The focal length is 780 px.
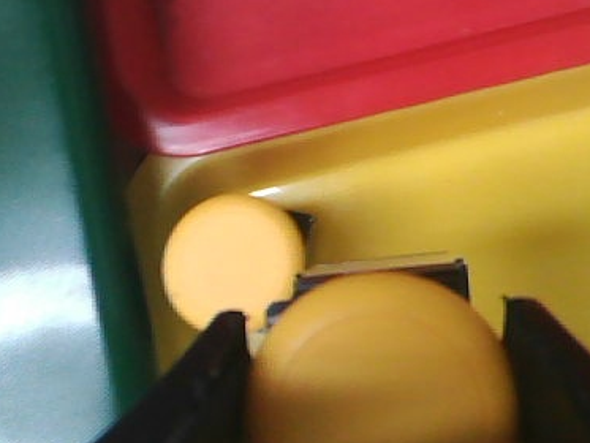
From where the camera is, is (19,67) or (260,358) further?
(19,67)

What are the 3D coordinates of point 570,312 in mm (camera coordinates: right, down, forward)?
(101, 33, 282)

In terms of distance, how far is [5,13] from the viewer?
23.1 centimetres

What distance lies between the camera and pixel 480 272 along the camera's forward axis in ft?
0.935

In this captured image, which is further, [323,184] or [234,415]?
[323,184]

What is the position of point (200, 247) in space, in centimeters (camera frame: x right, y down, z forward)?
(-2.6, 0.7, 21.6)

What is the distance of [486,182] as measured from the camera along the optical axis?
28.6 cm

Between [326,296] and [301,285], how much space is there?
0.029m

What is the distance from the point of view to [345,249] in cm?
28.9

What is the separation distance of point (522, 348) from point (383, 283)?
2.0 centimetres

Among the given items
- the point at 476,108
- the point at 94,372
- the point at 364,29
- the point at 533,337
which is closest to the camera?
the point at 533,337

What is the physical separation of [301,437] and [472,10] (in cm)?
22.3

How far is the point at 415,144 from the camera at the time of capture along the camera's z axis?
0.932ft

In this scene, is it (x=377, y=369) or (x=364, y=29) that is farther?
(x=364, y=29)

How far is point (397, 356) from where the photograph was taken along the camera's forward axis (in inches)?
3.97

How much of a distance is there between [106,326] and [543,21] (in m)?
0.184

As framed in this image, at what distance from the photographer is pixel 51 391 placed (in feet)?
0.746

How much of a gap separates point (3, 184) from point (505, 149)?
0.170m

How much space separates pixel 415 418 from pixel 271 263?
0.118 meters

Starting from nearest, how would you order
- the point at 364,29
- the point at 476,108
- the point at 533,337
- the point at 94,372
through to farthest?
the point at 533,337 < the point at 94,372 < the point at 476,108 < the point at 364,29

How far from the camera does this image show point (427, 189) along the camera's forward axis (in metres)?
0.287

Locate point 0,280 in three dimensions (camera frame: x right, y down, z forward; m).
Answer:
(-0.081, 0.016, 0.230)

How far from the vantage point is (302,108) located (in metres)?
0.261
